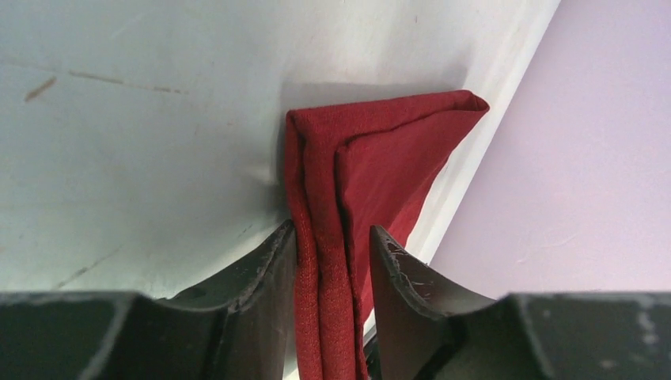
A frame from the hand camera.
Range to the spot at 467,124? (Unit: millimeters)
270 millimeters
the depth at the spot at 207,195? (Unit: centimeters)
10.9 centimeters
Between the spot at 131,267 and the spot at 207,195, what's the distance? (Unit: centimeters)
3.0 centimeters
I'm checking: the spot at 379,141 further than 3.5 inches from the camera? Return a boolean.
True
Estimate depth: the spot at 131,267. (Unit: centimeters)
9.7 centimeters
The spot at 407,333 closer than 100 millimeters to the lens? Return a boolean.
True
